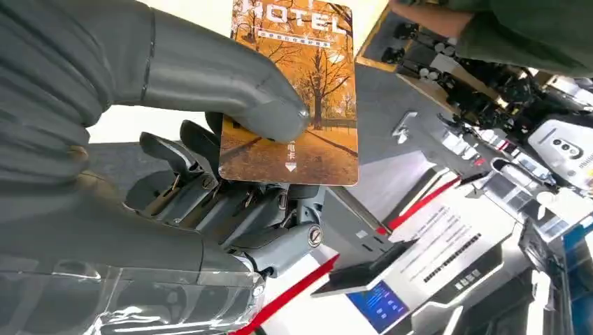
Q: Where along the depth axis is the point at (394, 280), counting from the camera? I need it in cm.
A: Around 844.9cm
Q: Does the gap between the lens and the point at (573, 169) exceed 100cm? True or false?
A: True
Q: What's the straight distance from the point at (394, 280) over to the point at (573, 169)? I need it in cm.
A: Around 776.1cm
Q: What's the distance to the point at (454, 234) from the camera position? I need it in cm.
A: Around 742.6cm
